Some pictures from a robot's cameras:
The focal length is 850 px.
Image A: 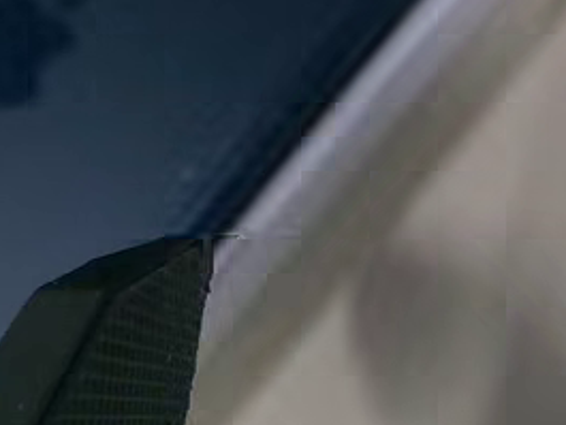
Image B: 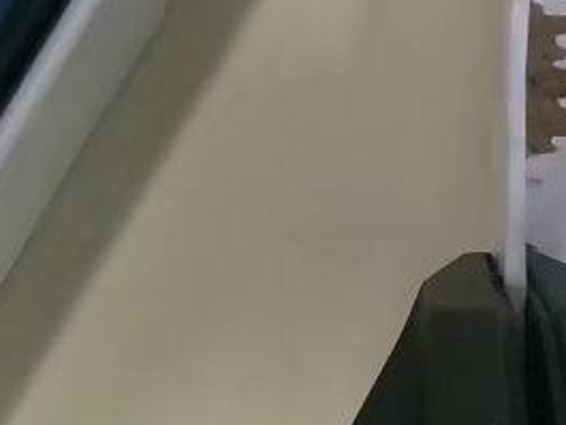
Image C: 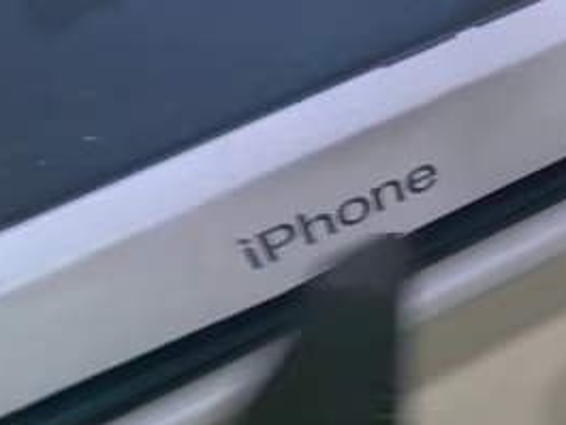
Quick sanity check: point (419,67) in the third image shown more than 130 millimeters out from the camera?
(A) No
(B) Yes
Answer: (A) No
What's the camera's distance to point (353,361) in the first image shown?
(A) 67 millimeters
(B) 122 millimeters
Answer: (B) 122 millimeters
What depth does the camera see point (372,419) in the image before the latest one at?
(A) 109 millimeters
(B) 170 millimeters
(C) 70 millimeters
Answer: (C) 70 millimeters
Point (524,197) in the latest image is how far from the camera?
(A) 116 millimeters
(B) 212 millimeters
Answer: (A) 116 millimeters
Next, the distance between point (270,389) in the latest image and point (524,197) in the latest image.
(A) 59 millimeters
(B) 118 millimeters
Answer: (A) 59 millimeters
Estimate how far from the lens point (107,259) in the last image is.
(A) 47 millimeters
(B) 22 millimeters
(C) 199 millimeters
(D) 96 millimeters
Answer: (D) 96 millimeters
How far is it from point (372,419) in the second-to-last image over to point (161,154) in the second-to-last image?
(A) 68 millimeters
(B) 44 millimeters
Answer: (A) 68 millimeters
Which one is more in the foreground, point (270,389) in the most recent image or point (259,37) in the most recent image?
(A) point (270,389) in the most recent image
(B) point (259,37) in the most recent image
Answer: (A) point (270,389) in the most recent image
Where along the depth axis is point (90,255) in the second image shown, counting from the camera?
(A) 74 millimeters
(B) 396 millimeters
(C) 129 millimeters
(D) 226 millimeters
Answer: (C) 129 millimeters
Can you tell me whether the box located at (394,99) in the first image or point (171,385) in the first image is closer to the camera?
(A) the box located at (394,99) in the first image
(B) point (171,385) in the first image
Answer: (B) point (171,385) in the first image
